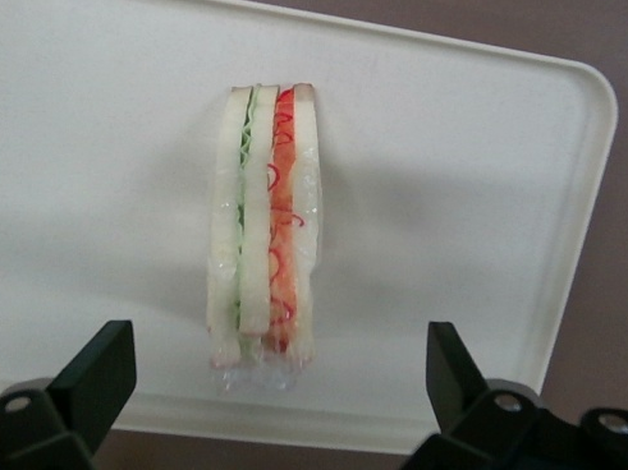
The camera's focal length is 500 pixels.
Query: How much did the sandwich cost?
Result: I can't tell the sandwich's price from the photo.
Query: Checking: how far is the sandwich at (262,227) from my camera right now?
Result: 22 cm.
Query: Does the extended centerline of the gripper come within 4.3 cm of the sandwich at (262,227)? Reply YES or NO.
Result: YES.
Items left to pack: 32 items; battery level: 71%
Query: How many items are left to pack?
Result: There are 32 items left to pack.
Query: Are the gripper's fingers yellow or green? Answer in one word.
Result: Black
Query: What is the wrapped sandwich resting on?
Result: A white tray
